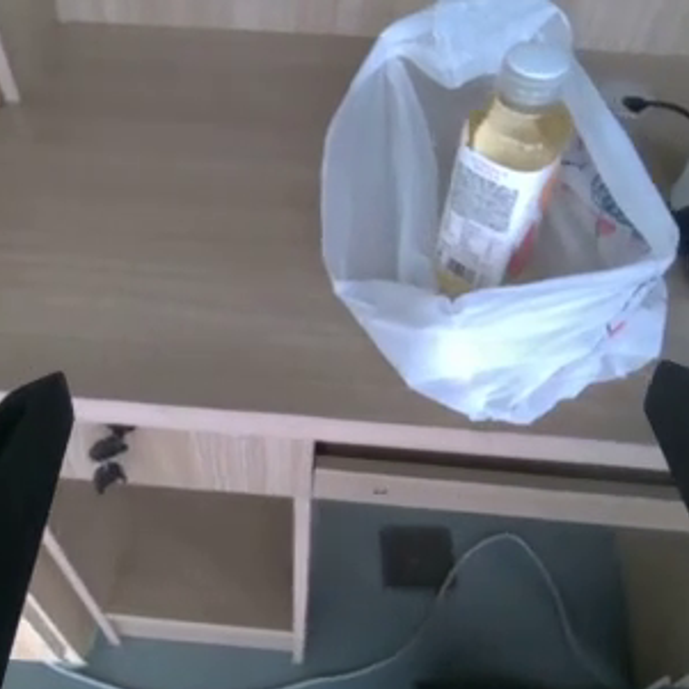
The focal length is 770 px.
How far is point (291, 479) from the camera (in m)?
0.595
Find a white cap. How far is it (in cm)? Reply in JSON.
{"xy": [539, 60], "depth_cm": 42.5}
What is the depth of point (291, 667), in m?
1.074
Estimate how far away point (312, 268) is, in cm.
57.0
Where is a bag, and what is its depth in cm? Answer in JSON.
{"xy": [502, 351], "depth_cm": 44.3}
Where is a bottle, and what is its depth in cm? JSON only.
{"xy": [523, 129], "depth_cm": 44.4}
